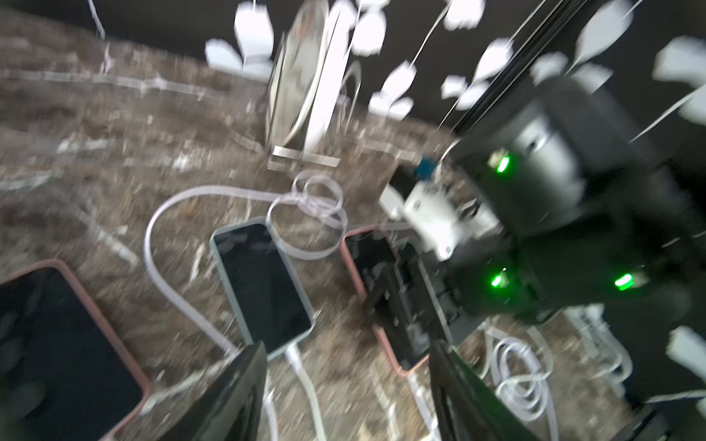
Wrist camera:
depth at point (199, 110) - 40.1 centimeters
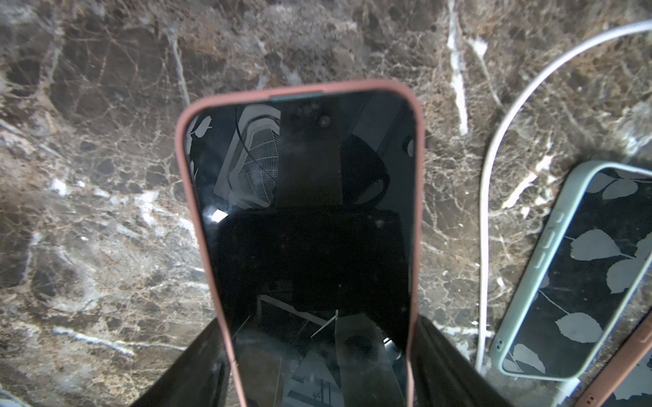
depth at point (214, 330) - 8.2 centimeters
